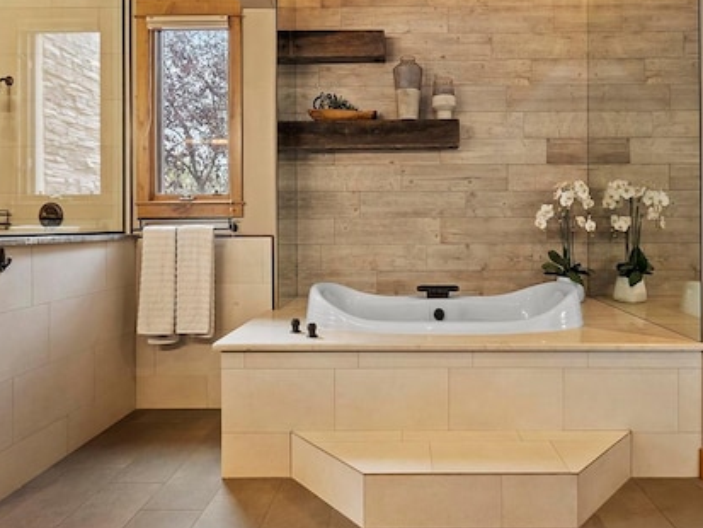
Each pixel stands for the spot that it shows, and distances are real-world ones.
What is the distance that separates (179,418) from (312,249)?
1201 millimetres

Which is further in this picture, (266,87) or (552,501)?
(266,87)

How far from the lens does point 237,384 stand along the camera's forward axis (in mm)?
2536

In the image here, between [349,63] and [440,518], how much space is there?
2.63m

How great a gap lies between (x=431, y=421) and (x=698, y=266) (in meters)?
1.29

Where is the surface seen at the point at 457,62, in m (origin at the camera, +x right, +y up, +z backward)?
(0.65, 1.25, -3.55)

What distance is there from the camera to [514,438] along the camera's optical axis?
236 cm

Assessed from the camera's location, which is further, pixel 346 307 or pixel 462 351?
pixel 346 307

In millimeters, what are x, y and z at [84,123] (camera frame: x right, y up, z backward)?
(-1529, 818, -3529)

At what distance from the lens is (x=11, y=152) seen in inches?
135

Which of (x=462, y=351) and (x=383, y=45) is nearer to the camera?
(x=462, y=351)

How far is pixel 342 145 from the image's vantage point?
11.5ft

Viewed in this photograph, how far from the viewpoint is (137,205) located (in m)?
3.61

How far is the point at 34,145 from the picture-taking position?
3.45 m

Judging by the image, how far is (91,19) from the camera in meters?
3.45

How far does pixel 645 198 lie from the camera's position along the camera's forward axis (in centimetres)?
285

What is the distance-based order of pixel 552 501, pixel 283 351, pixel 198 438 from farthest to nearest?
pixel 198 438
pixel 283 351
pixel 552 501

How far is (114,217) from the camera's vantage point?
3.59 meters

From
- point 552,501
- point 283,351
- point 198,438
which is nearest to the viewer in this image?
point 552,501

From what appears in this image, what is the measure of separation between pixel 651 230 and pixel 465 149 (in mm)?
1207

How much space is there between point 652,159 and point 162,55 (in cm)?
284

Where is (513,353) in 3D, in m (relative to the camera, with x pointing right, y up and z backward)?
(0.66, -0.36, -2.41)

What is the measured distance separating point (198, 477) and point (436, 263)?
1.79m
